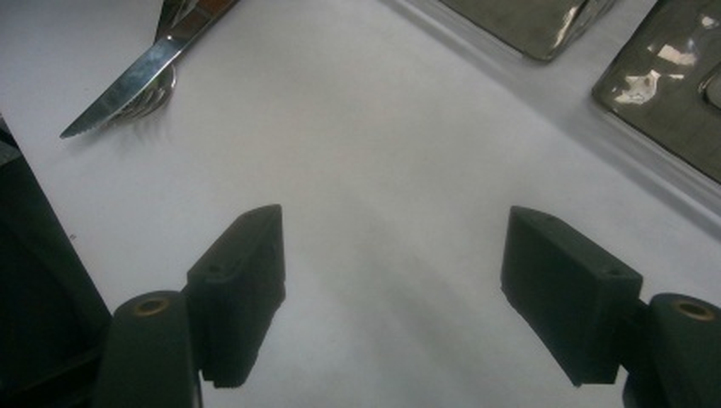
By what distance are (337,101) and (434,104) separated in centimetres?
5.2

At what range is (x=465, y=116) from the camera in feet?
0.635

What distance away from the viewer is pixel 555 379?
0.464 feet

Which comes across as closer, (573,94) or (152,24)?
(573,94)

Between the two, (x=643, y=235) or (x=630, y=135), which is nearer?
(x=643, y=235)

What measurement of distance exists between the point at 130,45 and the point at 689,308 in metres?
0.280

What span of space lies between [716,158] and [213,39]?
0.875 feet

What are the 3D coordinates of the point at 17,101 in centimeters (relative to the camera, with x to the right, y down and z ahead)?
(-19.5, -5.8, 20.9)

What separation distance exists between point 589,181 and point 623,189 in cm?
1.5

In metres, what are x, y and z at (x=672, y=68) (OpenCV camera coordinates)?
(0.129, -0.056, 0.152)

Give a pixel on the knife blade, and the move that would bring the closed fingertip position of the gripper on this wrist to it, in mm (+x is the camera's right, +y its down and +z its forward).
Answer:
[119, 90], offset (-138, -67, 85)

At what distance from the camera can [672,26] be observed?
0.144 m

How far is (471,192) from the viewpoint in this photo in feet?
0.575

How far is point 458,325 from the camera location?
0.495 feet

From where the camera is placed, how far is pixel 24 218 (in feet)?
0.632

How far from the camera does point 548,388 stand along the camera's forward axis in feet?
0.460

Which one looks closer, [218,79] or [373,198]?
[373,198]

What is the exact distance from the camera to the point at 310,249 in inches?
6.57
